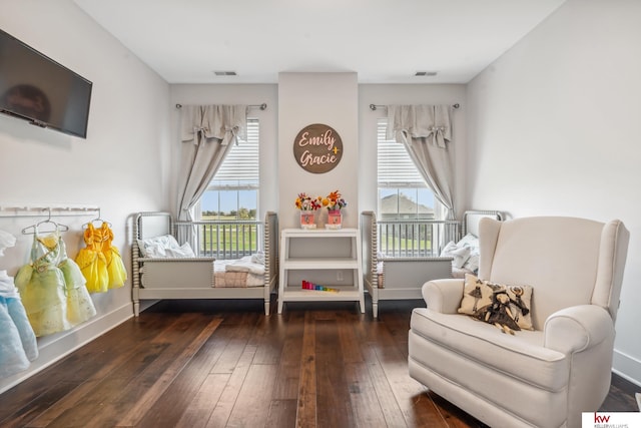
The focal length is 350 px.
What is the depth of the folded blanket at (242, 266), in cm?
338.9
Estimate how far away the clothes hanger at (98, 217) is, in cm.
279.5
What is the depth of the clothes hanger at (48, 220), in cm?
228.5
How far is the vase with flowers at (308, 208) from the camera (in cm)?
368.8
